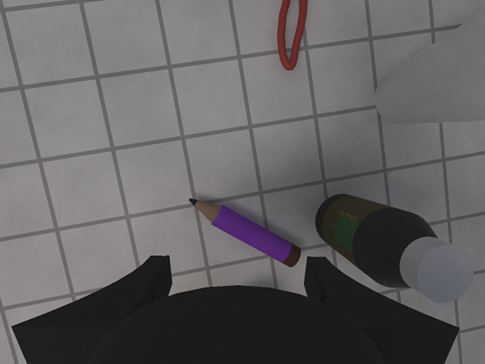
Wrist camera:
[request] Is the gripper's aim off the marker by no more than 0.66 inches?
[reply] No
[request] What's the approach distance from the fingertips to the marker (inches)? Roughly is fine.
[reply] Roughly 4 inches.
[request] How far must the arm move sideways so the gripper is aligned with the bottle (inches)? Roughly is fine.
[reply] 3 inches to the right to line up with the bottle.
